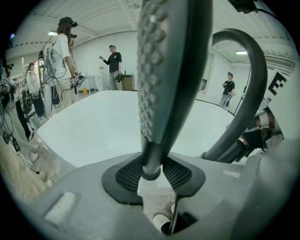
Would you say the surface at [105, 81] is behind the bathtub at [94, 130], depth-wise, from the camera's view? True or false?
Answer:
true
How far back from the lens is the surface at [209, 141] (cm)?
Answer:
66.3 centimetres, roughly.
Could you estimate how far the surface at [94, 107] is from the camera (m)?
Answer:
Maybe 0.505 metres.
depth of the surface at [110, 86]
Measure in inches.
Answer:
99.5 inches, roughly.
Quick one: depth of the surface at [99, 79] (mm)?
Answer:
About 2421 millimetres from the camera.
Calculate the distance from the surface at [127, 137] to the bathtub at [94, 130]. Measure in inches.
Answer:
About 13.0 inches apart.
